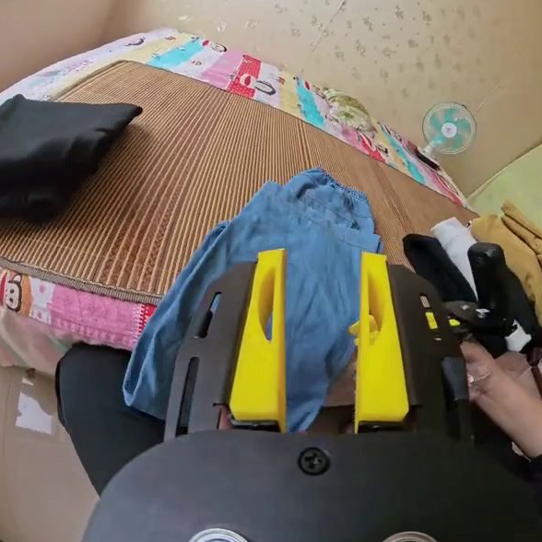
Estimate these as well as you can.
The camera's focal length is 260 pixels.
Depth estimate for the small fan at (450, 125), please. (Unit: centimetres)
Approximately 119.5 centimeters.
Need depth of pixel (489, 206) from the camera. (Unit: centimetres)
Approximately 169.5 centimeters.
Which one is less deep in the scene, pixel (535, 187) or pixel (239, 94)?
Pixel (239, 94).
